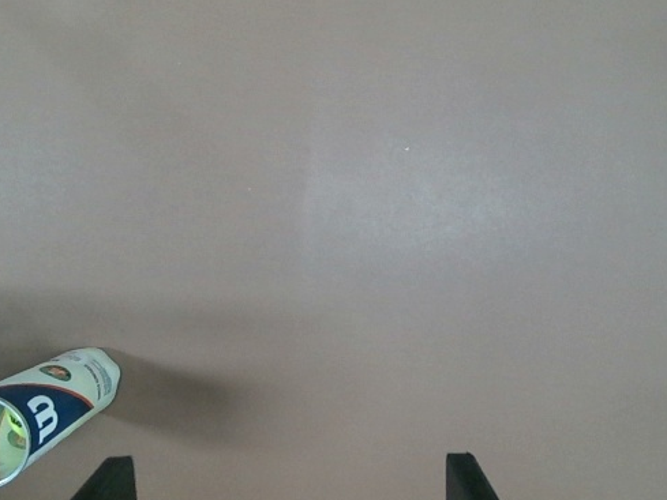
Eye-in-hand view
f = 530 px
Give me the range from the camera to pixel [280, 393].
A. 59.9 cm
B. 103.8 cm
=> A
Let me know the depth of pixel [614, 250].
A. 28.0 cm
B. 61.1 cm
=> B
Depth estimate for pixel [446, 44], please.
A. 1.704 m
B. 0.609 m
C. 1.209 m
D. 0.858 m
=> B
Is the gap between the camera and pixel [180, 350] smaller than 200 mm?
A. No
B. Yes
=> A
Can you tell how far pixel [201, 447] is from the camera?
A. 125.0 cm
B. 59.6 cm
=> B
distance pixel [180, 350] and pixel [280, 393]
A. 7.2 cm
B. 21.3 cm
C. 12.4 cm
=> C
